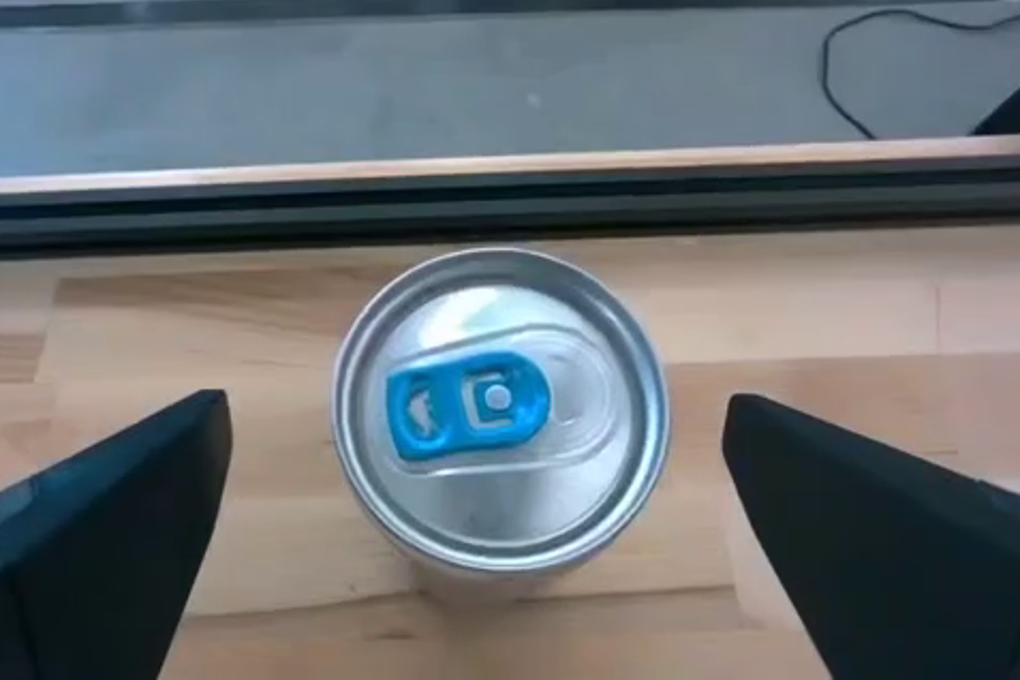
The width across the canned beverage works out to 2.1 inches.
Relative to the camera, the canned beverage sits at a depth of 4.4 inches.
